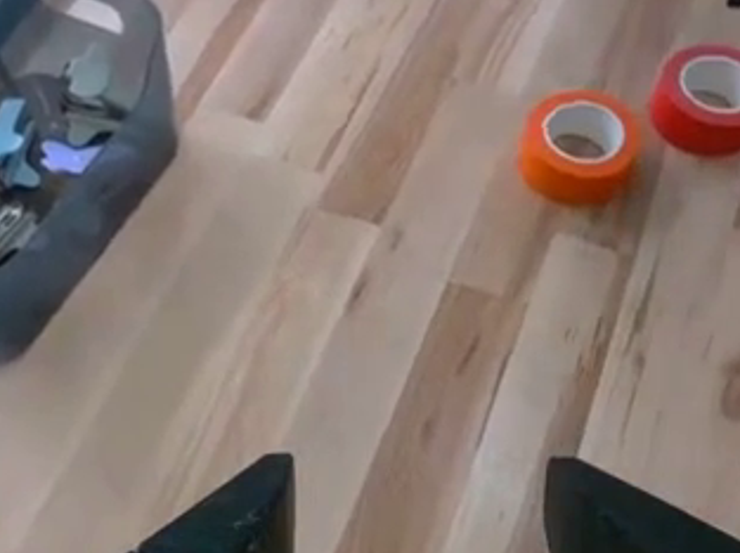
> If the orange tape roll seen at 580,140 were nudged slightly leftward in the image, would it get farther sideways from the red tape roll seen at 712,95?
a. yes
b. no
a
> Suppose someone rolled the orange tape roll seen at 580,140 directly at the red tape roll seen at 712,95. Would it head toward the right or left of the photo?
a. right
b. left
a
